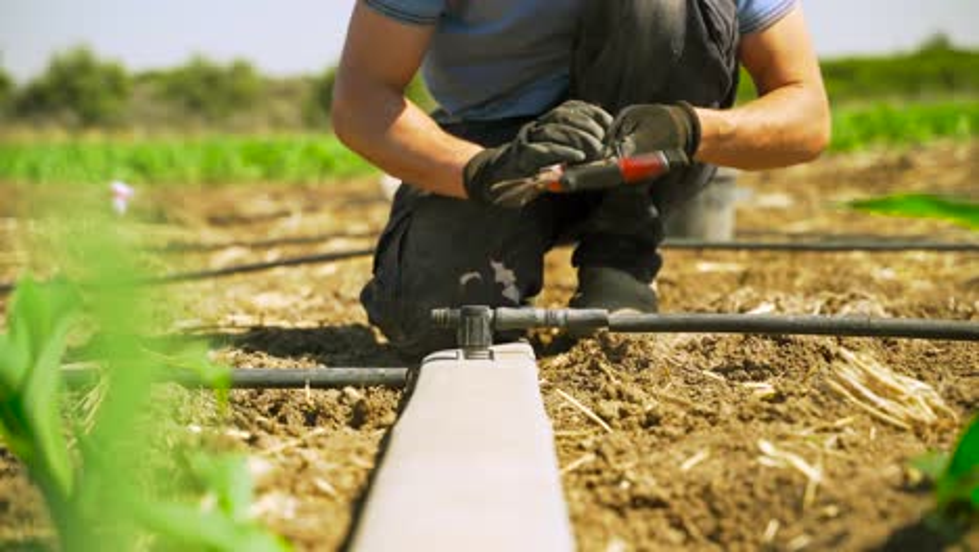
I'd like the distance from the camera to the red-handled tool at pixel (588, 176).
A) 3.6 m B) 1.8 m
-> B
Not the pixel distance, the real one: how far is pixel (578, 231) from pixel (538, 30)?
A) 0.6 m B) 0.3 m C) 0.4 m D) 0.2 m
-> B
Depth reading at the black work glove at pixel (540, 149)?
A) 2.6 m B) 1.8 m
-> B
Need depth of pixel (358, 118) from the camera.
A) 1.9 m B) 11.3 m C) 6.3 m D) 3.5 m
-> A
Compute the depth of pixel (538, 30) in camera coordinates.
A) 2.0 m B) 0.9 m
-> A
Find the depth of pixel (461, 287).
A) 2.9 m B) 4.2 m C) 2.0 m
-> C
